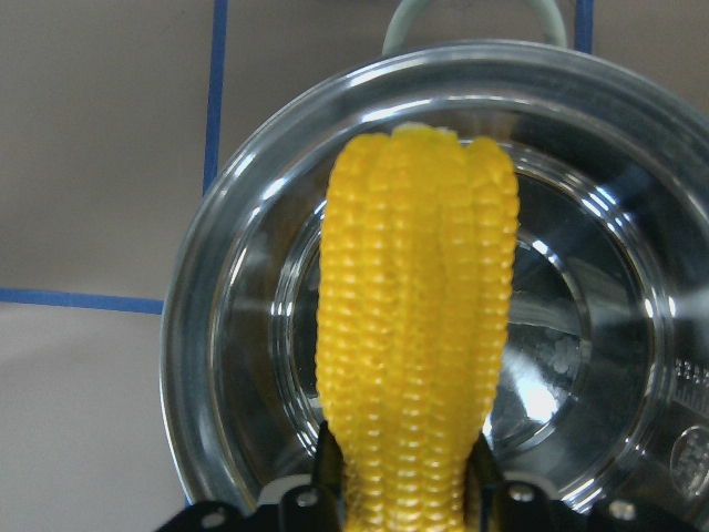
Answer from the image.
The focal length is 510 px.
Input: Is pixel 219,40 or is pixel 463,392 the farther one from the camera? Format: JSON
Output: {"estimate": "pixel 219,40"}
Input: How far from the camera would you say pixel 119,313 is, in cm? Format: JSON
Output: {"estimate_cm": 36.2}
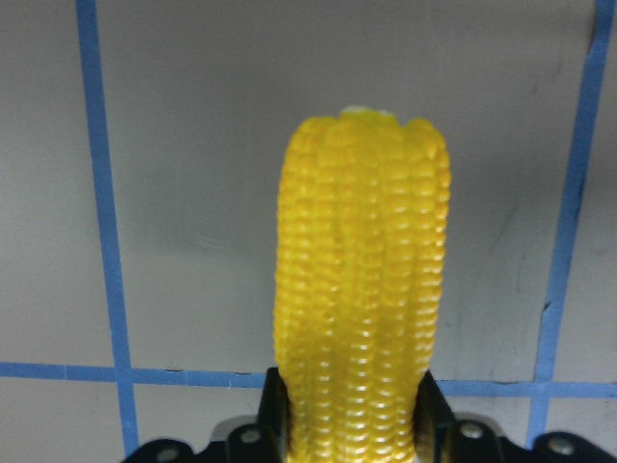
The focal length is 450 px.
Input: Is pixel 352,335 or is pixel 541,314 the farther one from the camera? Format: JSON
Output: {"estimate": "pixel 541,314"}
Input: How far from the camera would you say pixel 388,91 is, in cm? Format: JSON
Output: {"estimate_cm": 21.3}
